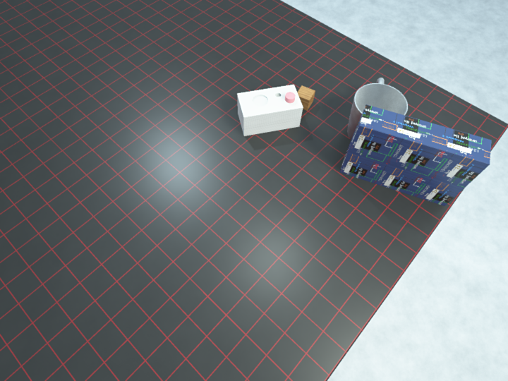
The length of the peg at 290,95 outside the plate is 0.4 inches.
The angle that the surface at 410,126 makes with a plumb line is 90°.
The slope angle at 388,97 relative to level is 86°.
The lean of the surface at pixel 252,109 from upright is 89°.
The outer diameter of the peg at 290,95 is 0.7 inches.
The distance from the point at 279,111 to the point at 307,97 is 3.1 inches.
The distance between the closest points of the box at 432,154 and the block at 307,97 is 4.3 inches.
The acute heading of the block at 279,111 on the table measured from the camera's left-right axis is 13°.
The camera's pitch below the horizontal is 60°.
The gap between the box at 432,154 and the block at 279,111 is 3.7 inches.
